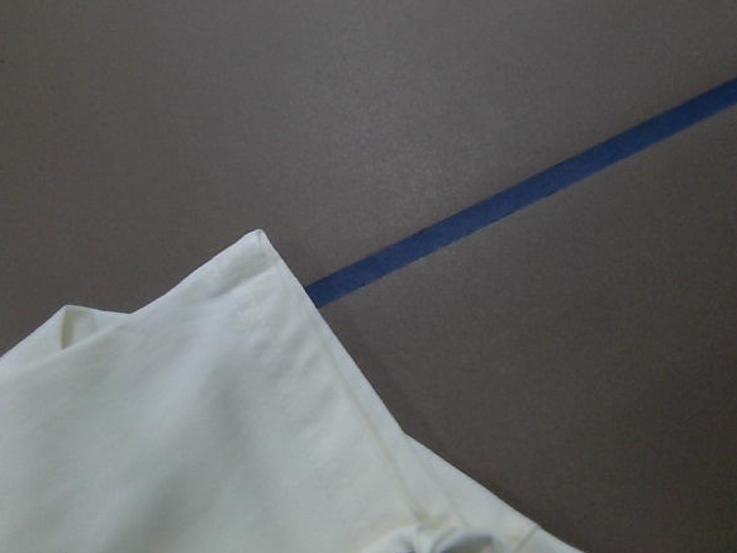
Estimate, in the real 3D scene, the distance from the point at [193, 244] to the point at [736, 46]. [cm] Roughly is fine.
About 23 centimetres.

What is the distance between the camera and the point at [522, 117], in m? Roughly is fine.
About 0.23 metres.

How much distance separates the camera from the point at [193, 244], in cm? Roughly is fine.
About 23 centimetres.

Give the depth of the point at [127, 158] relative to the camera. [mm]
About 248 millimetres.

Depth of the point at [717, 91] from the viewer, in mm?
About 227 millimetres.

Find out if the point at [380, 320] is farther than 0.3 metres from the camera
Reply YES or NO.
NO.

